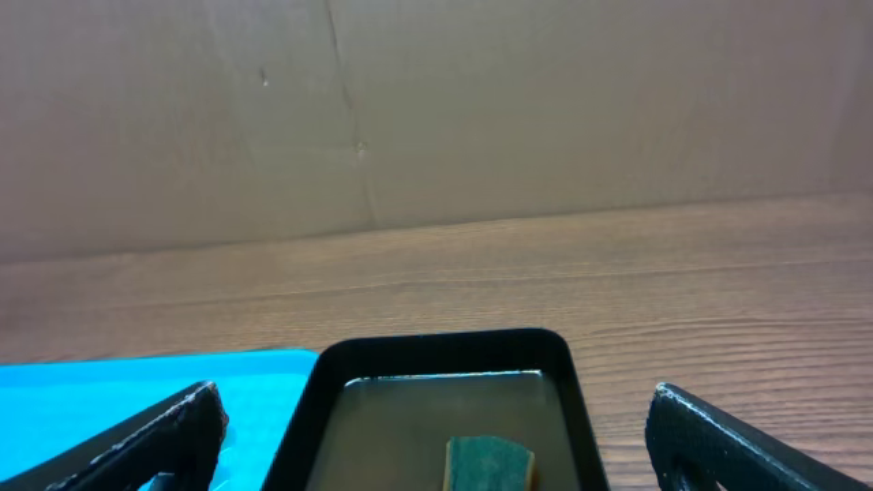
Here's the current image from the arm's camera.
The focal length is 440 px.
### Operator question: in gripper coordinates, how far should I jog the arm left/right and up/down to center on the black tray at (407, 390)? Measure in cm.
Move the gripper 2.1 centimetres to the left and 17.6 centimetres down.

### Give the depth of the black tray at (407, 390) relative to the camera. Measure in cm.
34.4 centimetres, roughly.

